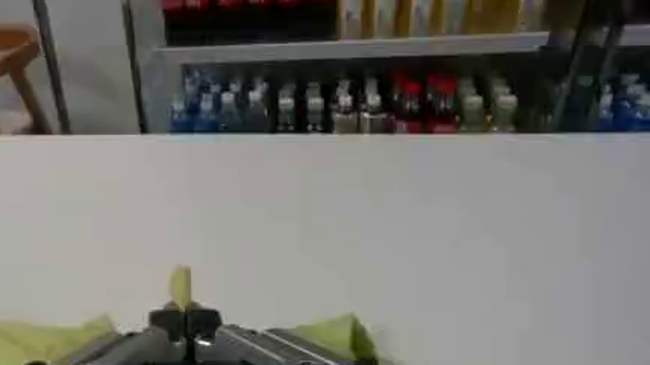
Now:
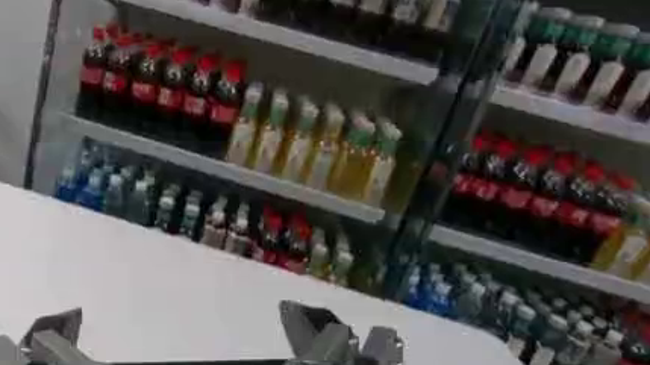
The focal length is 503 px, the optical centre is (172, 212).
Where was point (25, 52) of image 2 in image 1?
[99, 1]
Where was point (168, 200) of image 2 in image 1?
[287, 101]
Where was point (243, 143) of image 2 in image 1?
[353, 12]
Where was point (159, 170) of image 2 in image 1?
[269, 73]
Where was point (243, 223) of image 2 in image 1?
[375, 100]
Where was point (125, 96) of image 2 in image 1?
[211, 8]
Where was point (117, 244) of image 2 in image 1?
[262, 161]
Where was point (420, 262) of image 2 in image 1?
[610, 78]
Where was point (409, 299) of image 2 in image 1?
[602, 125]
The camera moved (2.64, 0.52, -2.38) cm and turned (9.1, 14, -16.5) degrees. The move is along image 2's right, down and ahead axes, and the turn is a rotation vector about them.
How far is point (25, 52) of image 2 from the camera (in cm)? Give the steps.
Match in image 1: (99, 1)
Lens distortion: small
Without the rotation = (99, 1) rotated by (-9.1, -14, 16.5) degrees = (29, 52)
Shift in x = 29 - 25 = 4 px, too small to triangulate
Estimated depth: about 192.4 cm
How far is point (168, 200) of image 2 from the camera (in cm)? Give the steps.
Match in image 1: (287, 101)
Lens distortion: small
Without the rotation = (287, 101) rotated by (-9.1, -14, 16.5) degrees = (177, 202)
Shift in x = 177 - 168 = 9 px, too small to triangulate
Estimated depth: about 138.9 cm
